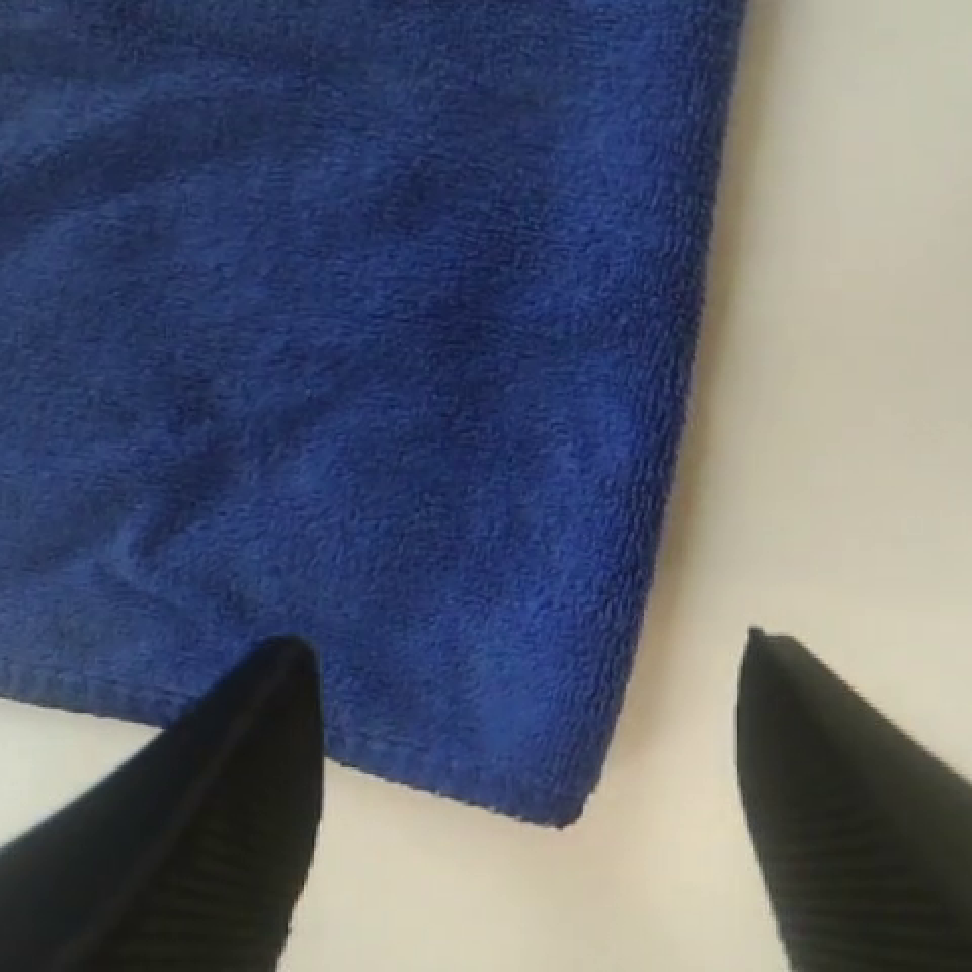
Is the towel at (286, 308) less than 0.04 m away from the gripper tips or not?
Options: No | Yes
No
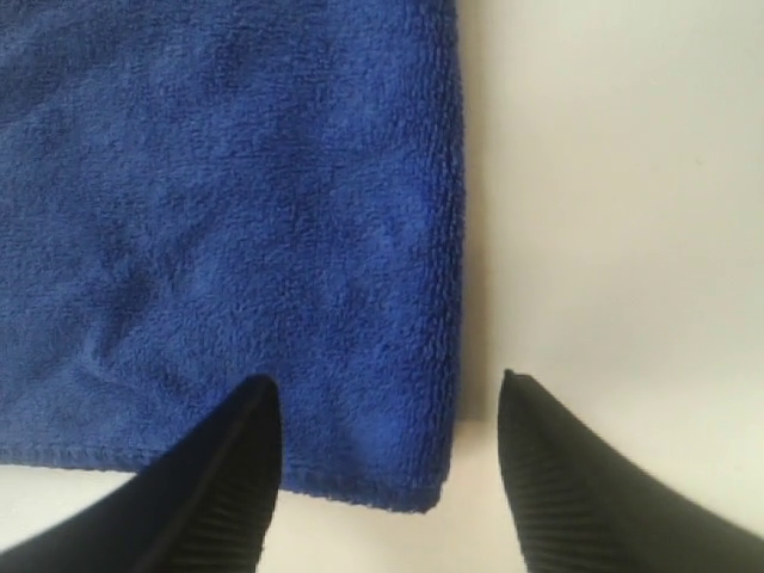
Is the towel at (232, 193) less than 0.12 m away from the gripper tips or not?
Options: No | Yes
Yes
